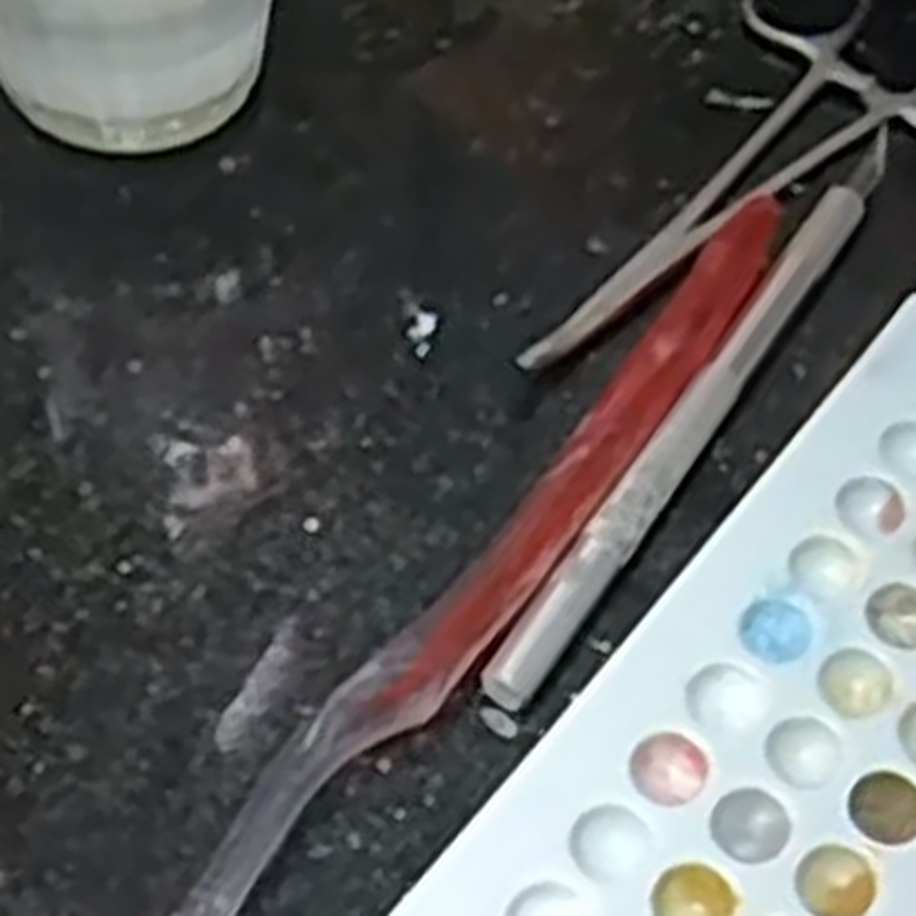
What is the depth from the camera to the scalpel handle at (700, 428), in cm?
26.9
